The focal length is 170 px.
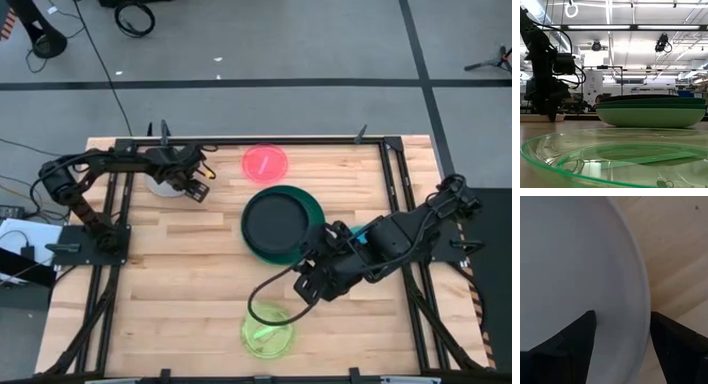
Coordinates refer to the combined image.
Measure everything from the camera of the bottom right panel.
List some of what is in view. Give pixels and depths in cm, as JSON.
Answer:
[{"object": "light grey plate", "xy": [530, 264], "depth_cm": 9.9}]

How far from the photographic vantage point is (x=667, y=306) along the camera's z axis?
0.089 meters

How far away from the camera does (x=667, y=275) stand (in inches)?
3.39

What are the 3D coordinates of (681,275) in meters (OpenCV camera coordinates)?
(0.034, -0.007, 0.086)

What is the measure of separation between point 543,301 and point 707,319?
94 millimetres

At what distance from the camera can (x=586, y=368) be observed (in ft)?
0.275

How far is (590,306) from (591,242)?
3.8cm

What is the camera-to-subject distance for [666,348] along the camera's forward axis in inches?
3.27

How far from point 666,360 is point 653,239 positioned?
59 millimetres

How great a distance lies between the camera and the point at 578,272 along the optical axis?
0.322ft

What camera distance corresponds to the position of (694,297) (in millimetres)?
88

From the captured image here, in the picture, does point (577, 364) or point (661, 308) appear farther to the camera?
point (661, 308)

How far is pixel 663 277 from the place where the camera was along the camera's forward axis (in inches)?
3.40

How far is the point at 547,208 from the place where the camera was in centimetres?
9.0

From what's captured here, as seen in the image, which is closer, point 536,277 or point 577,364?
point 577,364

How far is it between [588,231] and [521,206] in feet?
0.129

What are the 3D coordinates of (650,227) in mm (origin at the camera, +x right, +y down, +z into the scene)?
(17, -30, 82)
